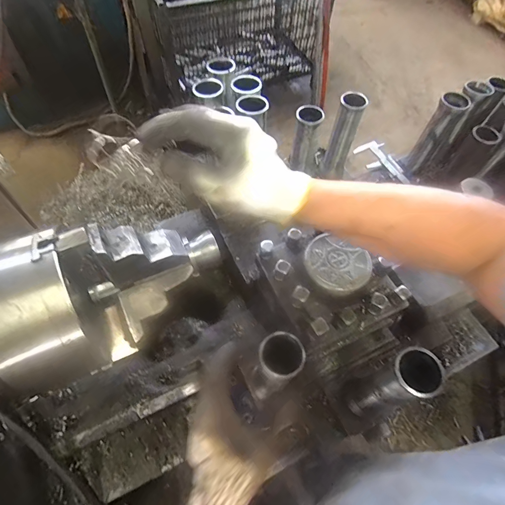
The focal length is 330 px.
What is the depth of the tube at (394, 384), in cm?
42.8
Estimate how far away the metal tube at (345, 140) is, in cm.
70.0
